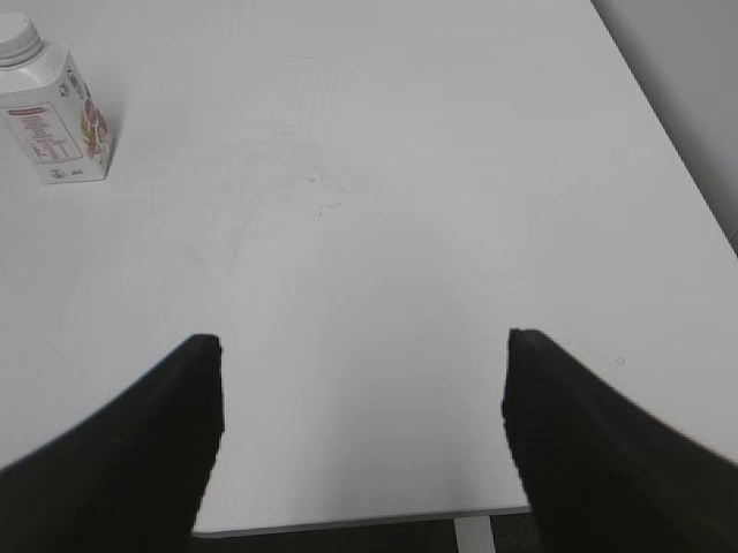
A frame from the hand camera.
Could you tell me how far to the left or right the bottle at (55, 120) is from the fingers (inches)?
8.6 left
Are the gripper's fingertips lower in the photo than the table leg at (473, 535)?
no
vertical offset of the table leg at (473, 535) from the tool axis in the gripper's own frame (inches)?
8.2 down
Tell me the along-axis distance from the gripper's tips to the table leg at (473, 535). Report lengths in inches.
5.1
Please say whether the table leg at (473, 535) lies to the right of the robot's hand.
yes
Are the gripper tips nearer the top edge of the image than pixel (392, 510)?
yes
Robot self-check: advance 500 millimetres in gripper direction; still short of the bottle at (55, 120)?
no
